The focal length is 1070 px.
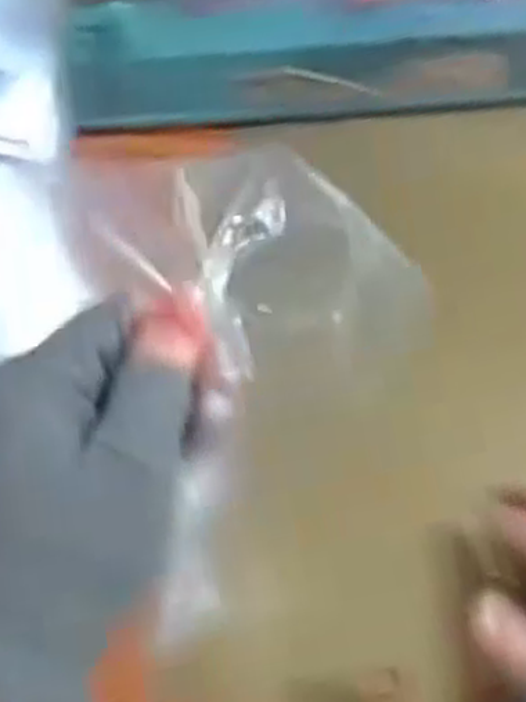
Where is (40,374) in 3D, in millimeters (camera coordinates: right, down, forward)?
(-64, 7, 308)

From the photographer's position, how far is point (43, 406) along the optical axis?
0.306 metres

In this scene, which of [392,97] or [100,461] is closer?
[100,461]

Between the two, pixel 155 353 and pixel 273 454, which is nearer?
pixel 155 353

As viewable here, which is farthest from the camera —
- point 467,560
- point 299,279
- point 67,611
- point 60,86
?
point 60,86

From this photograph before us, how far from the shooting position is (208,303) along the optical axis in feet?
1.065

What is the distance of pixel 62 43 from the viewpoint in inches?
21.59

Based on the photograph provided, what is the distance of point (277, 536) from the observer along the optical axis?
636 millimetres

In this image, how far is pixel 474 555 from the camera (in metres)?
0.505

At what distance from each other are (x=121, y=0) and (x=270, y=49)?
85 mm

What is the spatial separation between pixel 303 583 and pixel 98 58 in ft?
1.043

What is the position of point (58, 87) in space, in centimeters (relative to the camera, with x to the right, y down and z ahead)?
(-10.8, -13.9, 55.6)

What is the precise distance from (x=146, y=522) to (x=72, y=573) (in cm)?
2.4

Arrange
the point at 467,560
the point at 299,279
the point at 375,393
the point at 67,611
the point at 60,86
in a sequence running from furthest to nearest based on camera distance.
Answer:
the point at 375,393
the point at 60,86
the point at 467,560
the point at 299,279
the point at 67,611

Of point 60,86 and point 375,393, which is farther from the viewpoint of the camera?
point 375,393

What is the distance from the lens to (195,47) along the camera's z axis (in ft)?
1.851

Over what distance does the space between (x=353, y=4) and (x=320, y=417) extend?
0.236 metres

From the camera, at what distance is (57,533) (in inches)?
11.68

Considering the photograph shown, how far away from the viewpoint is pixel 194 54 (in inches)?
22.33

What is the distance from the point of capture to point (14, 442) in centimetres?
30.3

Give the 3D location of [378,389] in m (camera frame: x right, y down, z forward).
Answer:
(0.068, 0.022, 0.633)
